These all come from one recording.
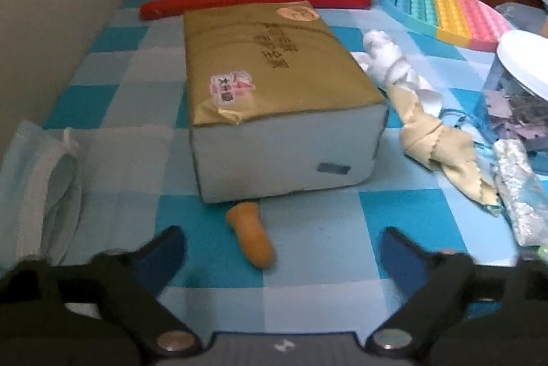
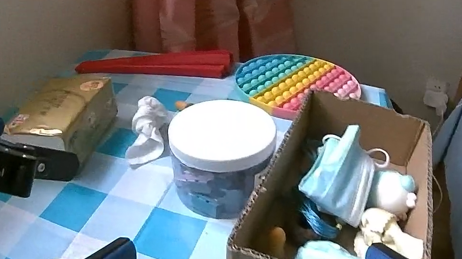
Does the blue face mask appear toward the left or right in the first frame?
left
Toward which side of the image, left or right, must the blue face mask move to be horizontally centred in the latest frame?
left
